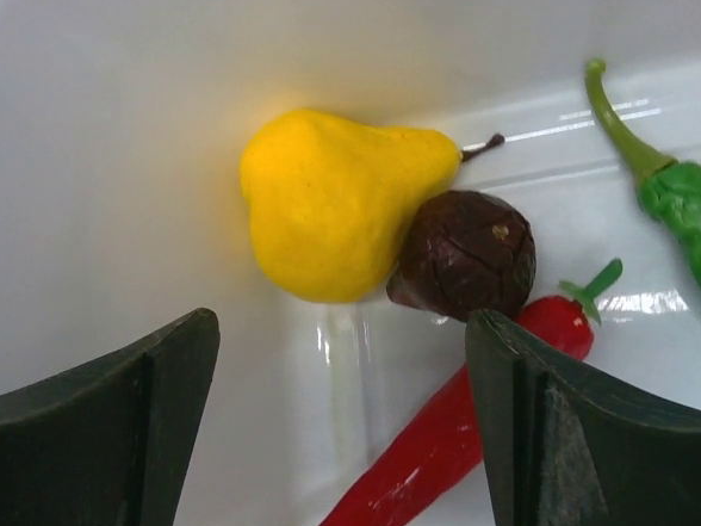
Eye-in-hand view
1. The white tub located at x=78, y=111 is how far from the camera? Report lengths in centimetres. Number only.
14.5
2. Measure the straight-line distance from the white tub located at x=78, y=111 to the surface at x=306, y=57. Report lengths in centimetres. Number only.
7.3
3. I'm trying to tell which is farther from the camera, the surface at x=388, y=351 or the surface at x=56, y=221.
surface at x=388, y=351
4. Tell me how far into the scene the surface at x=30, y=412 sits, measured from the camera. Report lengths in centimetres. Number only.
7.5
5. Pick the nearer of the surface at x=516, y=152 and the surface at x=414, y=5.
surface at x=414, y=5
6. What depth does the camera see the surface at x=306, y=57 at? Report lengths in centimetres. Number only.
17.4
